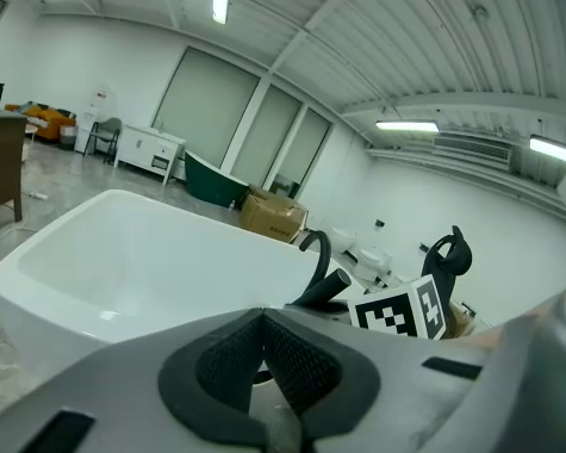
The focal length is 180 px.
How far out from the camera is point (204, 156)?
131.19 inches

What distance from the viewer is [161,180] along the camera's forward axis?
2.79 metres

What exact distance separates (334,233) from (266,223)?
2.17m

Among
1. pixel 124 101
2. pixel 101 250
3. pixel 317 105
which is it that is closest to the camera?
pixel 101 250

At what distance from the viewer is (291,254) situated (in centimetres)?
114.2

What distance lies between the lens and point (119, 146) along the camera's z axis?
7.235 ft

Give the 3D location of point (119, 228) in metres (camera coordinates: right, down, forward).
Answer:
(-0.791, 0.014, 0.675)

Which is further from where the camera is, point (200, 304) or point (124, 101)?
point (124, 101)

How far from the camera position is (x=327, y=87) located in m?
3.07

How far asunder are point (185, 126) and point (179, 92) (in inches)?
28.55

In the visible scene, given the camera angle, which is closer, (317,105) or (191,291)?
(191,291)

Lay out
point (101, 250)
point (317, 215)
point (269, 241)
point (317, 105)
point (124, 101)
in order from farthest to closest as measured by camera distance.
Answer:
point (317, 215)
point (317, 105)
point (124, 101)
point (269, 241)
point (101, 250)

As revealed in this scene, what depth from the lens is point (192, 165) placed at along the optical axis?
2734 mm

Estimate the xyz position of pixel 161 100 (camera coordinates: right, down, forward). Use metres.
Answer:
(-2.297, -2.454, 2.566)

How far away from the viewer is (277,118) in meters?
3.49

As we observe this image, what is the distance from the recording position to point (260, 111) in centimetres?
332.1

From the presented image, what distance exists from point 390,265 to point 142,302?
13.020 feet

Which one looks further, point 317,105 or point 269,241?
point 317,105

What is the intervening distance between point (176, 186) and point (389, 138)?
15.233 feet

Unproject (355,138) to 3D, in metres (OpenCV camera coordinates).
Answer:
(1.838, -2.151, 4.092)

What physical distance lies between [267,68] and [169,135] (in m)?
2.30

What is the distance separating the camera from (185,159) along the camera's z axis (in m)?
2.72

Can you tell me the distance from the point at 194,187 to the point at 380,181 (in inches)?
163.35
